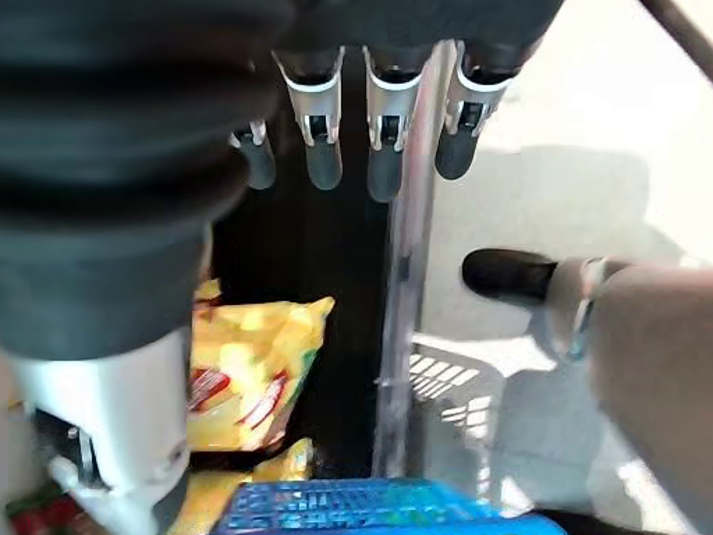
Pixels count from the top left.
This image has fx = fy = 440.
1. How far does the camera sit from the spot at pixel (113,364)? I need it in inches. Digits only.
4.8
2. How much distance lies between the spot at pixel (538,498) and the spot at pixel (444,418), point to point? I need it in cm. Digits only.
17.3
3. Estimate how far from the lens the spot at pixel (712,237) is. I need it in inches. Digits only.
23.8
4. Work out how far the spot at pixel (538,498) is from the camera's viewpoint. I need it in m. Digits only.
0.639
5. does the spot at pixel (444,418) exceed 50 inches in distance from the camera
no
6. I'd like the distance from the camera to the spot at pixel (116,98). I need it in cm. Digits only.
5.2
